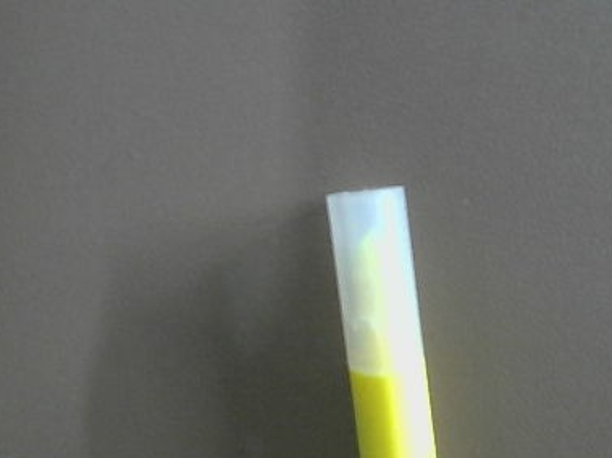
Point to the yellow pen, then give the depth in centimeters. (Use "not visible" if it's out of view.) (391, 431), 14.6cm
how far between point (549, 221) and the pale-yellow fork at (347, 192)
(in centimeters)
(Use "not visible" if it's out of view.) not visible
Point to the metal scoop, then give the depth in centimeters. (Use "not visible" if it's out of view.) not visible
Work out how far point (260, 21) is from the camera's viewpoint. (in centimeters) Approximately 15.5cm
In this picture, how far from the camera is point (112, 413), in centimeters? Approximately 16.4cm
